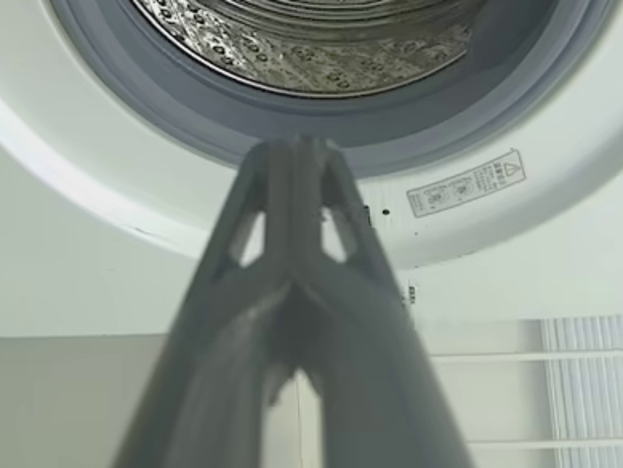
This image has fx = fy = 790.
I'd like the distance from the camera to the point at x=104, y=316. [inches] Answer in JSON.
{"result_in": 25.2}
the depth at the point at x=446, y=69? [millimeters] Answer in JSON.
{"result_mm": 512}
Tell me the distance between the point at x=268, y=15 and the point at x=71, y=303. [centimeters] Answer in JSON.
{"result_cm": 28.3}
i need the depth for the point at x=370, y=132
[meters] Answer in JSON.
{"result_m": 0.535}
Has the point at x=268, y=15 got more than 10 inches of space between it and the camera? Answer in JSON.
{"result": true}
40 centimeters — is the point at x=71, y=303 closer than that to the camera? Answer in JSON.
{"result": false}
